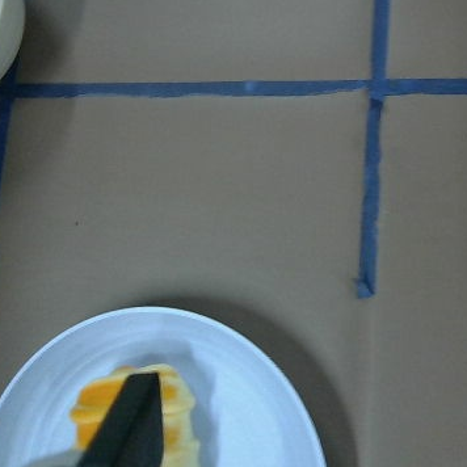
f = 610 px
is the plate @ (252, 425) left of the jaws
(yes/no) yes
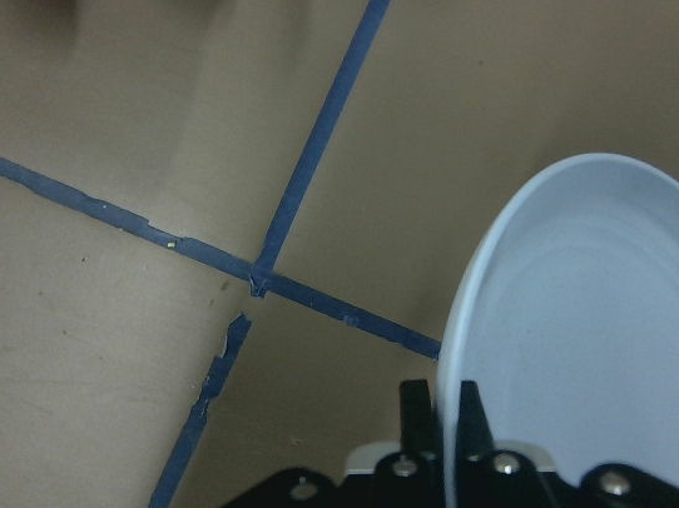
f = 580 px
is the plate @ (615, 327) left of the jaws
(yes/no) no
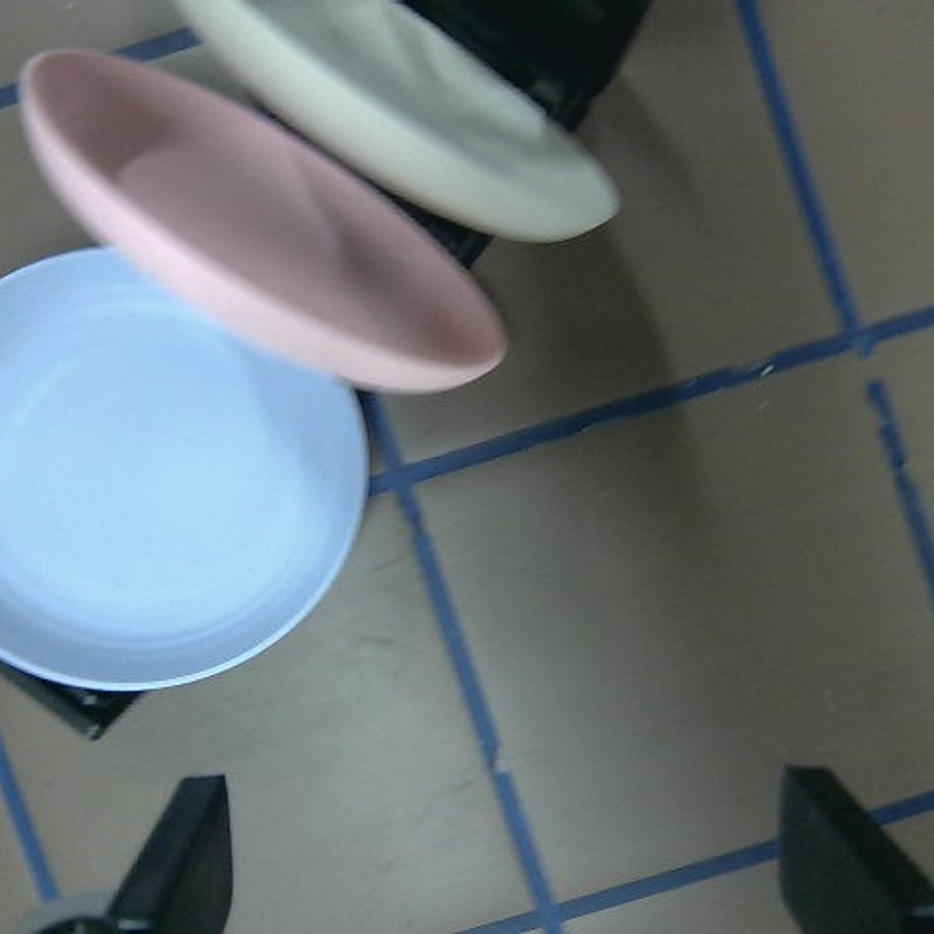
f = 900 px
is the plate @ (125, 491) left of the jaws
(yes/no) yes
